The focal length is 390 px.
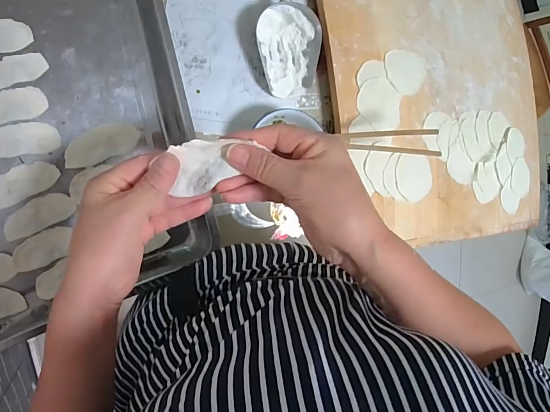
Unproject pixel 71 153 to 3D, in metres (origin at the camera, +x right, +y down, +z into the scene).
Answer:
(-0.249, -0.074, 0.442)

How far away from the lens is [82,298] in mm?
258

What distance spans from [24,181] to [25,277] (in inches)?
4.89

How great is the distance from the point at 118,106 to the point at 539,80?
1.546 m

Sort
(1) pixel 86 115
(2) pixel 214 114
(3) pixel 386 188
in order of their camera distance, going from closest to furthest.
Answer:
(1) pixel 86 115 → (2) pixel 214 114 → (3) pixel 386 188

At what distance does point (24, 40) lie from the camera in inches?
15.21

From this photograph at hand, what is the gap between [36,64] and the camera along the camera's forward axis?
401mm

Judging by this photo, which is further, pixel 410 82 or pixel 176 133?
pixel 410 82

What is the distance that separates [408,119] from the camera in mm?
619

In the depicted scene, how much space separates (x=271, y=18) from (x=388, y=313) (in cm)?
44.7

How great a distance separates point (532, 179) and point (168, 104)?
77.1 cm

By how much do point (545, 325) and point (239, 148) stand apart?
2700 mm

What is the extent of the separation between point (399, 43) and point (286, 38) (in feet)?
0.622

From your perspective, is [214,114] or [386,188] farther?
[386,188]

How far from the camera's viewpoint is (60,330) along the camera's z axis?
0.257 m

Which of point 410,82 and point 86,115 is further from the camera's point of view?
point 410,82

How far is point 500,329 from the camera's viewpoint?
320 millimetres

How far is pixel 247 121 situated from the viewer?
576mm

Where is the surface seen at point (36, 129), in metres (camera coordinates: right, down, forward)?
(-0.288, -0.108, 0.414)

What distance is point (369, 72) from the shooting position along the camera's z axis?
58.4 centimetres

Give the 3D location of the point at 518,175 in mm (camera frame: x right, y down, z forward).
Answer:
(525, -88, 730)

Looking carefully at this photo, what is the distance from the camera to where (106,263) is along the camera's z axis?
268 millimetres

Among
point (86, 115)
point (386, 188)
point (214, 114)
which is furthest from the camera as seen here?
point (386, 188)
